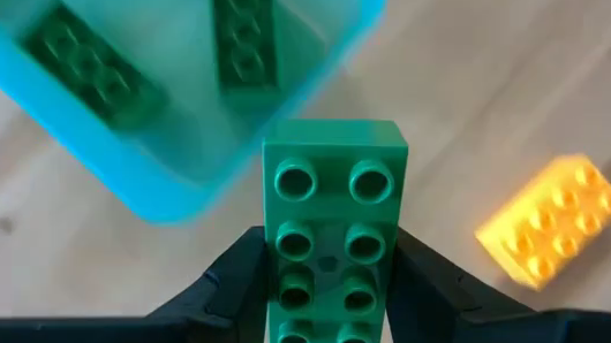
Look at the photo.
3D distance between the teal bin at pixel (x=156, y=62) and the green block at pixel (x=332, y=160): 15.4 cm.
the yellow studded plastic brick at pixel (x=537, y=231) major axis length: 6.6 cm.
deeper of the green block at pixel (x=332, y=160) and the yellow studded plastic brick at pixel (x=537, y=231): The yellow studded plastic brick.
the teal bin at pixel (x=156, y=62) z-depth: 19.8 cm.
